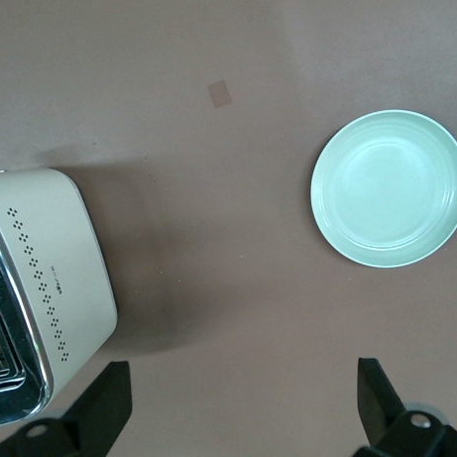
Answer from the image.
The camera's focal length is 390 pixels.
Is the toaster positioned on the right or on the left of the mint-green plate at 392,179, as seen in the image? Left.
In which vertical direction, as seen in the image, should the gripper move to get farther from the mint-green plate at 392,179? Down.
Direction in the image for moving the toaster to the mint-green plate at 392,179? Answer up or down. Up.
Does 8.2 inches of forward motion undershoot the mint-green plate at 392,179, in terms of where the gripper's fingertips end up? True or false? True.
